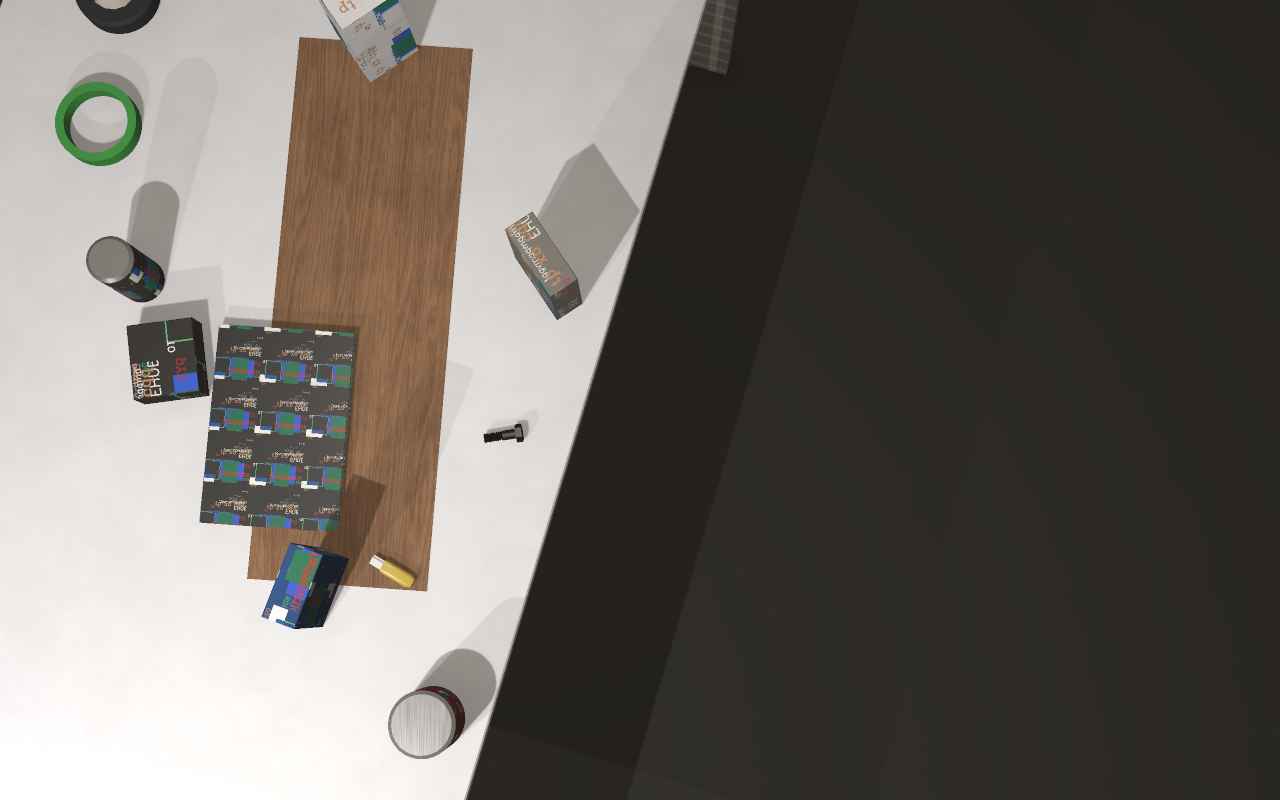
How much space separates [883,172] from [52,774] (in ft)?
5.656

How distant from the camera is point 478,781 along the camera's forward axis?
288.6 cm

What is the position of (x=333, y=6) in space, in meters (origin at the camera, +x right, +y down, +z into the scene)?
(-0.335, -0.430, 1.876)

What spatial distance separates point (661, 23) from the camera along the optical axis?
6.808 ft

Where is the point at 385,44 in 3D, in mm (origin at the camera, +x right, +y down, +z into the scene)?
(-295, -412, 1989)

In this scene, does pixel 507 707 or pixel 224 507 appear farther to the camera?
pixel 507 707

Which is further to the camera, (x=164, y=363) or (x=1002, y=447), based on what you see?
(x=1002, y=447)

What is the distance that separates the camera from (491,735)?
289.5 centimetres

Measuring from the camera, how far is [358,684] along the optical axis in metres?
1.983

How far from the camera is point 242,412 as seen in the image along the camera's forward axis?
6.571 feet

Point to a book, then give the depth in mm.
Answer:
(278, 428), 2001 mm

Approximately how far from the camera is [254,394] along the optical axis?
2005 mm

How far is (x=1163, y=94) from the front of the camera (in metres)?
3.023

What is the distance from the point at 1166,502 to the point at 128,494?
1766 mm

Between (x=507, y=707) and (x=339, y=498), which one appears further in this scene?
(x=507, y=707)

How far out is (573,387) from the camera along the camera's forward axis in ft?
6.638

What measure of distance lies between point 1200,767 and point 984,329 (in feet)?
2.695

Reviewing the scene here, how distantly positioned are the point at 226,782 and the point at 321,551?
0.303 meters
